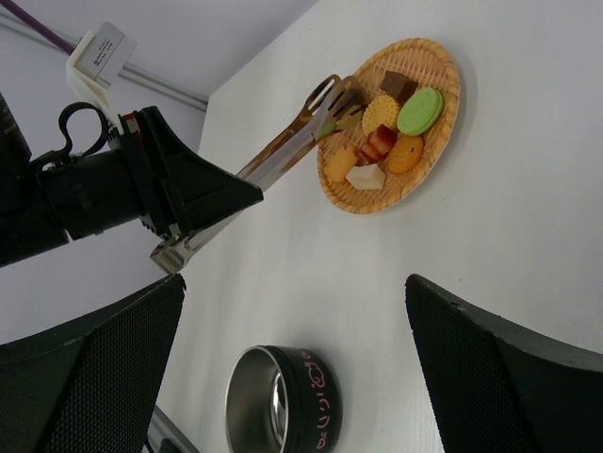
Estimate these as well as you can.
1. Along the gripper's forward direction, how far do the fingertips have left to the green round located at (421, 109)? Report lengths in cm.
Roughly 20.9 cm ahead of the tips.
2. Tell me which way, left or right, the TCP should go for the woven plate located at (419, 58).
Hmm, right.
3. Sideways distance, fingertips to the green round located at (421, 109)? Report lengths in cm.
For the green round located at (421, 109): 11.0 cm right.
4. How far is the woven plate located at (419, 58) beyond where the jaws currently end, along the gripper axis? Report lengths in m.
Roughly 0.269 m ahead of the tips.
